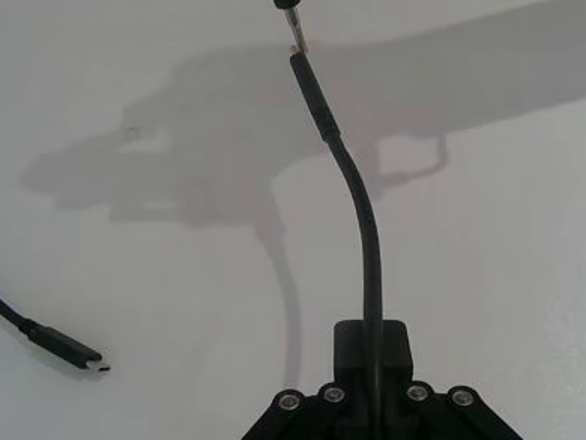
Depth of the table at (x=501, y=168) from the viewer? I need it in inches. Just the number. 10.8
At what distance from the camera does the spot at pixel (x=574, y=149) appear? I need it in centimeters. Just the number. 27.6
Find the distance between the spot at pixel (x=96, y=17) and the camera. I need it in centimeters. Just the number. 37.3
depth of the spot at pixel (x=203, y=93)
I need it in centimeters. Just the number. 32.4
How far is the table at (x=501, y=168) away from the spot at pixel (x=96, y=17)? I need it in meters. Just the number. 0.254
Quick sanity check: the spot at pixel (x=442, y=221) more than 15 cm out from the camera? Yep
